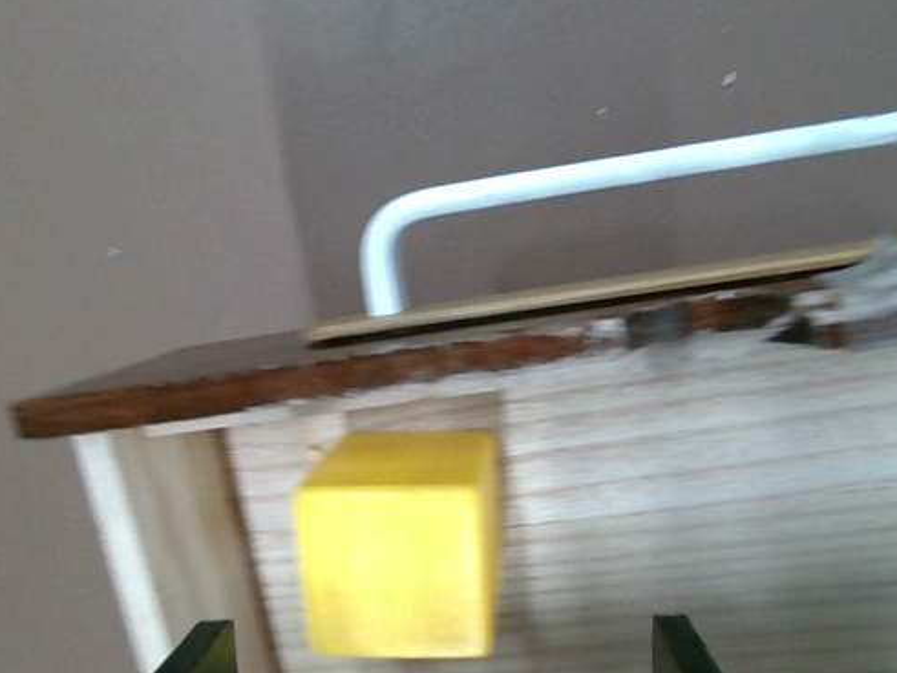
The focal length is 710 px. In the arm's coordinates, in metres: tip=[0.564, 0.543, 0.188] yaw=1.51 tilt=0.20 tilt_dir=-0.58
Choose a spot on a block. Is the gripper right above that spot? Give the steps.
Block: at (401, 544)
Going straight down, the gripper lands at: (455, 588)
Gap right in the picture ~ -0.014 m
Gap up in the picture ~ 0.012 m
Picture right, in the arm's axes = (cos(yaw), sin(yaw)) = (cos(1.51), sin(1.51)) = (0.061, 0.998)
Picture up, in the arm's axes = (-sin(yaw), cos(yaw)) = (-0.998, 0.061)
Move = gap right * picture right + gap up * picture up = -0.014 * (0.061, 0.998) + 0.012 * (-0.998, 0.061) = (-0.013, -0.013) m
New position = tip + move = (0.564, 0.543) + (-0.013, -0.013) = (0.551, 0.530) m
Distance to move = sqrt((-0.013)**2 + (-0.013)**2) = 0.018 m
Lined up (within 0.02 m)? 0.018 < 0.02, so yes
